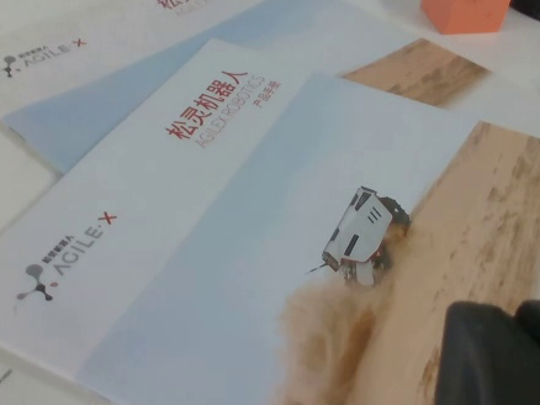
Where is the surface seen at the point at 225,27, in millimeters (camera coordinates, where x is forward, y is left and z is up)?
(410, 25, 96)

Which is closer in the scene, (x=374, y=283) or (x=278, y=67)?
(x=374, y=283)

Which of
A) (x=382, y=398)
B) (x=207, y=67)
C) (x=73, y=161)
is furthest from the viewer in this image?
(x=207, y=67)

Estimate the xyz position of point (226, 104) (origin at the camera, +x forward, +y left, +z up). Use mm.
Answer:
(357, 21, 47)

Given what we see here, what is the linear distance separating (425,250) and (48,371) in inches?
5.71

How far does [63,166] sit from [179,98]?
2.77 inches

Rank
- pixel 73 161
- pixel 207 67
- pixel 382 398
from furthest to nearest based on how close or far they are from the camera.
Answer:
pixel 207 67 → pixel 73 161 → pixel 382 398

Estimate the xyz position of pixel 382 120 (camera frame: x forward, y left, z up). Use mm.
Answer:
(351, -52, 38)

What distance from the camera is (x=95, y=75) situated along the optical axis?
1.203 feet

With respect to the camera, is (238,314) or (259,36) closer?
(238,314)

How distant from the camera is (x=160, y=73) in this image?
374mm

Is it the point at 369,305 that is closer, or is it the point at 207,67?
the point at 369,305

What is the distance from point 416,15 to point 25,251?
0.885 ft

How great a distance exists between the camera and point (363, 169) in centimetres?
32.5

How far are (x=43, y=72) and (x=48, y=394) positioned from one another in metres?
0.177

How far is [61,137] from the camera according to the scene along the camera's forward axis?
329 mm

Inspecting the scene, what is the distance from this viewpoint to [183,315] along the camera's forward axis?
0.869 feet

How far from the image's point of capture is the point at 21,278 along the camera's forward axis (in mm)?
272

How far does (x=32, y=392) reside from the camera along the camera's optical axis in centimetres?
24.5

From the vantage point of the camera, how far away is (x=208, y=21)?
414mm

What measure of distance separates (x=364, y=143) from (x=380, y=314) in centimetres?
9.5

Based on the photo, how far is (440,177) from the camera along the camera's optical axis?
1.063 feet

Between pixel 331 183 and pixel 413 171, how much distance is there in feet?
0.122
